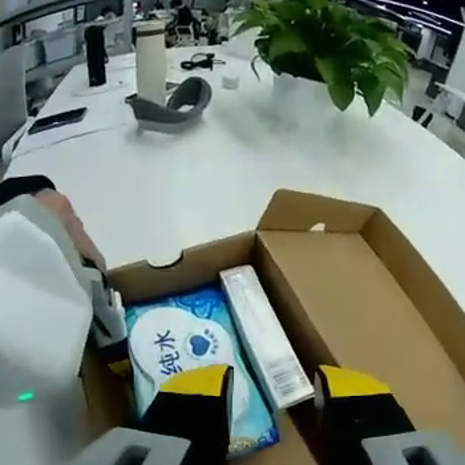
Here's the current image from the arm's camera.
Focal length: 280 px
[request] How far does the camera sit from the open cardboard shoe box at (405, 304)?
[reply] Approximately 255 millimetres
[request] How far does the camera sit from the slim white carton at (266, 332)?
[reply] Approximately 195 millimetres
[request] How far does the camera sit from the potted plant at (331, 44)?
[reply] Approximately 398 millimetres
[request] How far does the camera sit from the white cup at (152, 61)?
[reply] Approximately 450 millimetres
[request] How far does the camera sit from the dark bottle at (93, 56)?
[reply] Approximately 637 millimetres
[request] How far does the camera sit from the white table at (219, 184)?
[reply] Approximately 410 millimetres
